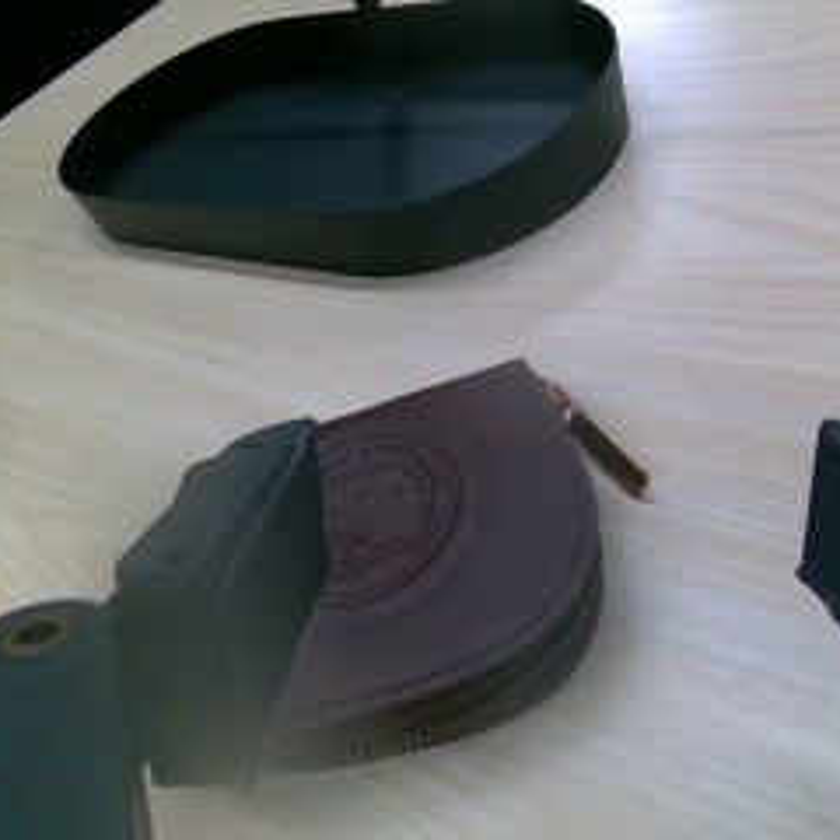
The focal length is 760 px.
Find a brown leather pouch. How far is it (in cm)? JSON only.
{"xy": [456, 614], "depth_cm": 15.5}
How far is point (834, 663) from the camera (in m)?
0.154
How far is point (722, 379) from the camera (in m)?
0.208
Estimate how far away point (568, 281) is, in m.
0.252
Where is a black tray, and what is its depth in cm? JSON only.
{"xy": [369, 141], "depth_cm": 35.1}
